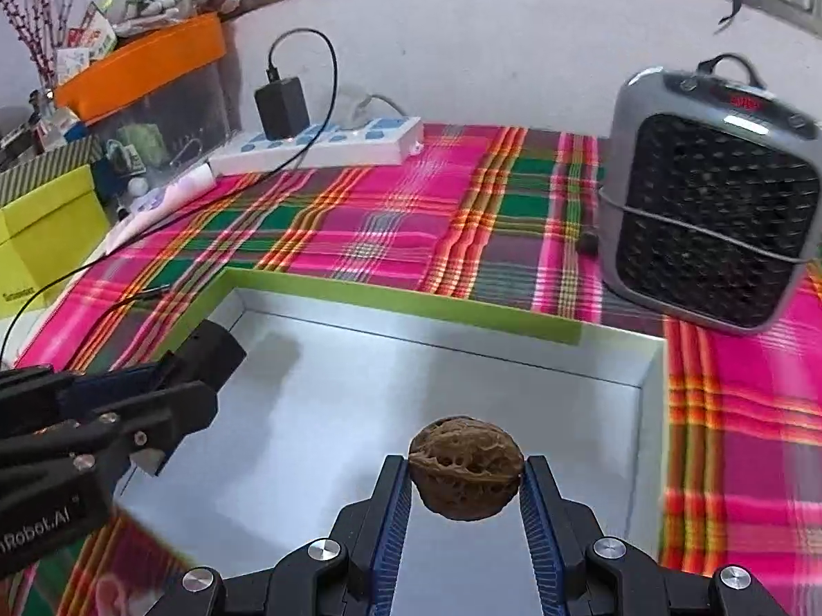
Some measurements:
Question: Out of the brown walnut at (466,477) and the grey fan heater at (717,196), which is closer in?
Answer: the brown walnut

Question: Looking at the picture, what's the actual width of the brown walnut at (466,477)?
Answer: 3.0 cm

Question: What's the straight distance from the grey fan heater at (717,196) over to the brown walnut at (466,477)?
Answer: 16.1 cm

